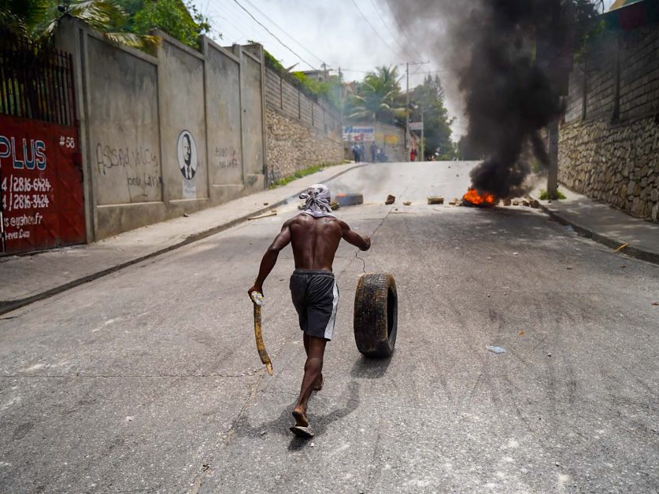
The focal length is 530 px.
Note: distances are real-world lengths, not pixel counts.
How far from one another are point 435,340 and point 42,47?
9.33 m

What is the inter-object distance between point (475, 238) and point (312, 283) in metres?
7.32

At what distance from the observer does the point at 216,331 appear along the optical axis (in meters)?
5.13

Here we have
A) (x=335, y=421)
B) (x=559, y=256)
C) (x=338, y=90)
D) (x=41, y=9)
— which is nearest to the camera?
(x=335, y=421)

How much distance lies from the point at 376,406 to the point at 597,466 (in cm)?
129

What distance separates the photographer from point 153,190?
1357cm

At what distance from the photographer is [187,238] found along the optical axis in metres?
11.5

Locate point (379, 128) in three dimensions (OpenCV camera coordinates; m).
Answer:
(4.93, -11.57, 51.57)

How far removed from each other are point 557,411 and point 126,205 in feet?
36.4

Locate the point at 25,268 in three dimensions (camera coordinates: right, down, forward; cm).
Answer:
(-472, 34, 837)

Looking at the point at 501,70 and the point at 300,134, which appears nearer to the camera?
the point at 501,70

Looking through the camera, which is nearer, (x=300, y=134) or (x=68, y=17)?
(x=68, y=17)

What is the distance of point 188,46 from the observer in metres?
15.9

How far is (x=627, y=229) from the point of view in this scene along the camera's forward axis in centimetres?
1021

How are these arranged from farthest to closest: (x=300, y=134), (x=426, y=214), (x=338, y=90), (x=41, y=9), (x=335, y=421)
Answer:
(x=338, y=90) → (x=300, y=134) → (x=426, y=214) → (x=41, y=9) → (x=335, y=421)

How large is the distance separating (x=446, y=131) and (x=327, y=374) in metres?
68.9

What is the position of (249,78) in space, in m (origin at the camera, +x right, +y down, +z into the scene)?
(-3.10, -6.61, 20.82)

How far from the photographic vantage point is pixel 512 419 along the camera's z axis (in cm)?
309

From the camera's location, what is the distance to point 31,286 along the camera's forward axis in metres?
7.42

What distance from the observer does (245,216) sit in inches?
597

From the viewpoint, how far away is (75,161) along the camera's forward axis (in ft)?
34.8

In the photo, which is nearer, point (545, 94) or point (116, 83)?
point (116, 83)

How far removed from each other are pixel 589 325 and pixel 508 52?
12778 millimetres
